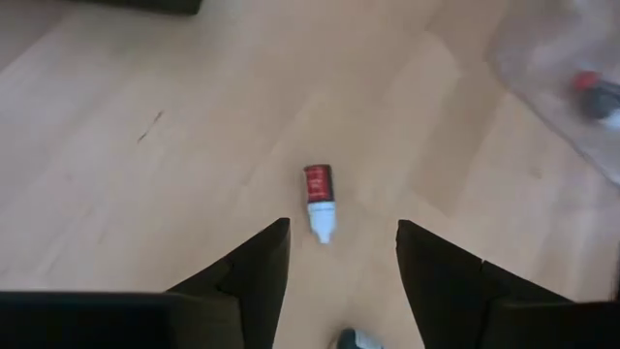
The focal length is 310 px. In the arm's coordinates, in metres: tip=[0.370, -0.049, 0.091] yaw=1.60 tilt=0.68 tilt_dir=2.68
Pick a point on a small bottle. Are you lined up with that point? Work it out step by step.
Small bottle: at (320, 184)
Going straight down, the gripper lands at: (274, 242)
Offset right in the image ≈ 0.024 m
Offset up in the image ≈ 0.036 m
Image right, in the arm's axes = (cos(yaw), sin(yaw)) = (cos(1.60), sin(1.60)) = (-0.029, 1.000)
Image up, in the arm's axes = (-sin(yaw), cos(yaw)) = (-1.000, -0.029)
Move = offset right × image right + offset up × image up = 0.024 × (-0.029, 1.000) + 0.036 × (-1.000, -0.029) = (-0.037, 0.023) m
New position = tip + move = (0.370, -0.049) + (-0.037, 0.023) = (0.333, -0.026) m
Length of the move = √((-0.037)² + 0.023²) = 0.044 m
Lined up (within 0.02 m)? 0.044 ≥ 0.02, so no
